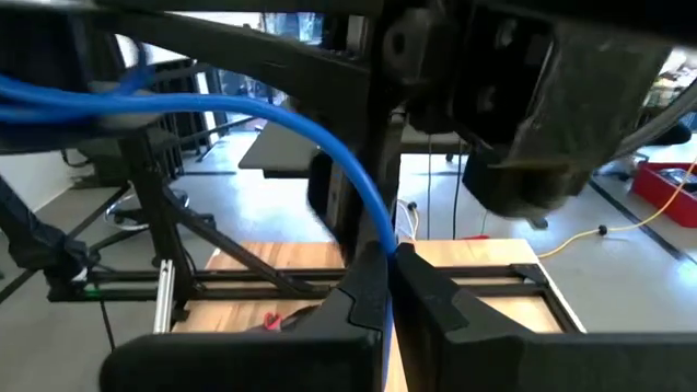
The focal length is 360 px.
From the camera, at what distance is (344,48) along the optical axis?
133 mm

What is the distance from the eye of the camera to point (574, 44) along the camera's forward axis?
8.2cm

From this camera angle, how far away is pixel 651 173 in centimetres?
242.6

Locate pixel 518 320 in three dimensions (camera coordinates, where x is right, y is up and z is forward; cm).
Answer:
(32.2, -23.6, 66.1)

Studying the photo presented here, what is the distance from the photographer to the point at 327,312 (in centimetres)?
6.3

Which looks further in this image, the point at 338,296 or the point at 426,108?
the point at 426,108

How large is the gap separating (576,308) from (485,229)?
69.6 cm

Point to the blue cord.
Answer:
(380, 215)

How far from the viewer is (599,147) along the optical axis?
9.6 cm

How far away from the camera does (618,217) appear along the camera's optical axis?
2.29 m

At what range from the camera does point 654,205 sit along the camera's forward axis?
7.797 ft

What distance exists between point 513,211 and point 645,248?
2.58 m

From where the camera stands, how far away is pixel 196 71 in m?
2.71

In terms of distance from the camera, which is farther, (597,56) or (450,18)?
(450,18)

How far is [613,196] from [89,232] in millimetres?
3604

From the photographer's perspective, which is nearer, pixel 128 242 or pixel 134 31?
pixel 134 31

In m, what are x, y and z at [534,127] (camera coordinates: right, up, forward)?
(0.050, 0.018, 0.093)

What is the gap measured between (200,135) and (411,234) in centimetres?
190.2
